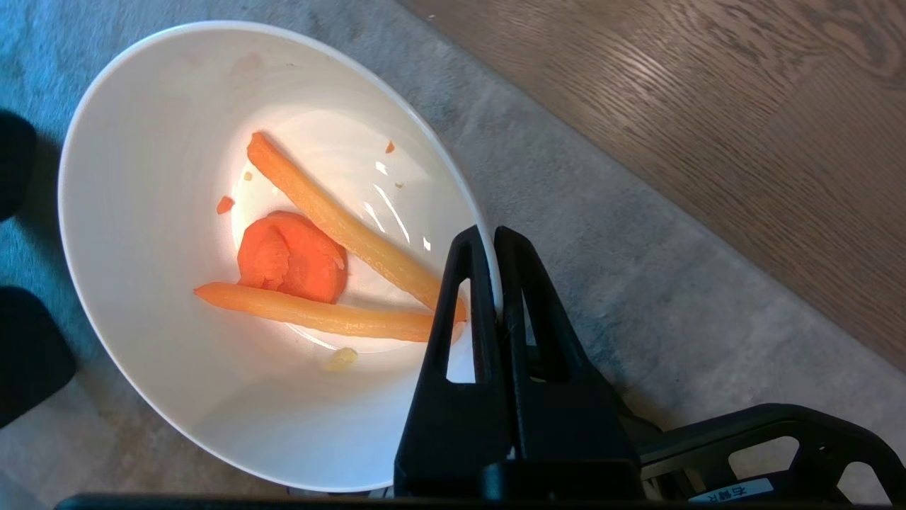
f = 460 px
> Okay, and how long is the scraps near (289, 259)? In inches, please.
1.5 in.
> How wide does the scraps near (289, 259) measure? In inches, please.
1.0 in.
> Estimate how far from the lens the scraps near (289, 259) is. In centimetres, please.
15.0 cm.
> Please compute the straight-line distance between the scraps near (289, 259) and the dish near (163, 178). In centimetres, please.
4.4 cm.
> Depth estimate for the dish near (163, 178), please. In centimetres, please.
13.7 cm.
